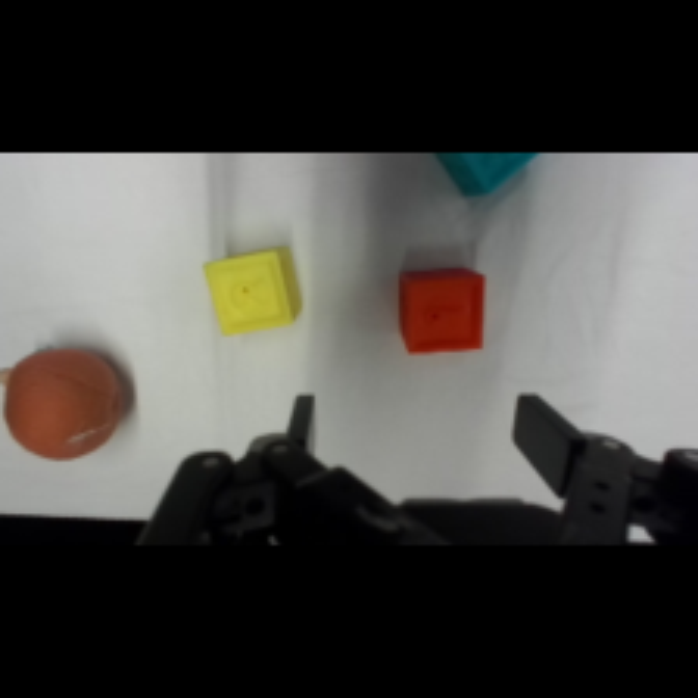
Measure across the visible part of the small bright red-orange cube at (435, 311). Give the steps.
True span ~ 6.0 cm
Endpoints: (400, 311), (481, 311)
Apparent span = 481 - 400 = 81 px
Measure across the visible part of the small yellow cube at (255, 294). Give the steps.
True span ~ 5.7 cm
Endpoints: (246, 253), (263, 329)
Apparent span = sqrt((263 - 246)**2 + (329 - 253)**2) = 78 px
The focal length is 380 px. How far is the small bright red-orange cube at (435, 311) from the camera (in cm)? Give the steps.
Distance = focal length * true span / apparent span = 380 * 6.0 / 81 = 28.1 cm
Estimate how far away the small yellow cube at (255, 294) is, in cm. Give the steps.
Distance = focal length * true span / apparent span = 380 * 5.7 / 78 = 27.8 cm
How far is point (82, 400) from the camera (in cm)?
30.7
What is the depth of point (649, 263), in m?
0.313
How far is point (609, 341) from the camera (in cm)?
33.4
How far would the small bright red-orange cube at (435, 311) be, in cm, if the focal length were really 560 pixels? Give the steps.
Distance = focal length * true span / apparent span = 560 * 6.0 / 81 = 41.5 cm
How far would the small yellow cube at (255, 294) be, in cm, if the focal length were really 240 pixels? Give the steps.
Distance = focal length * true span / apparent span = 240 * 5.7 / 78 = 17.5 cm
